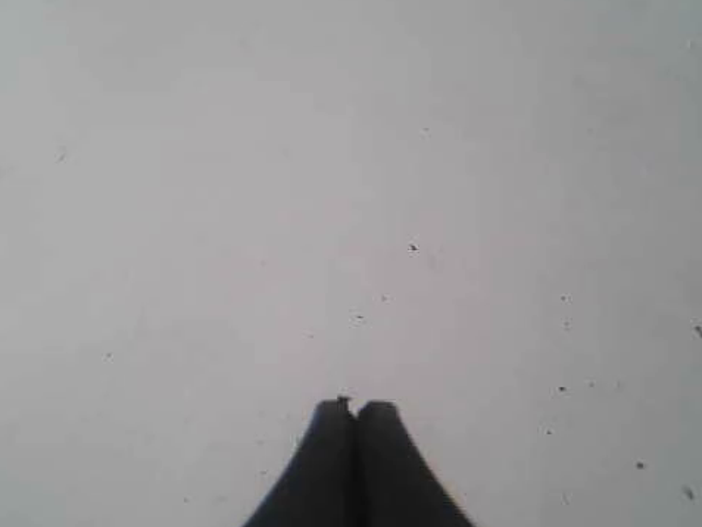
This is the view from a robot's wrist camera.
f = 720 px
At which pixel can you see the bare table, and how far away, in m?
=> (247, 205), 0.401 metres
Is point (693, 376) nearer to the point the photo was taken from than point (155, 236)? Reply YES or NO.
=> YES
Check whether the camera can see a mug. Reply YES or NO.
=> NO
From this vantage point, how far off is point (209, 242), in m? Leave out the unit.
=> 0.380
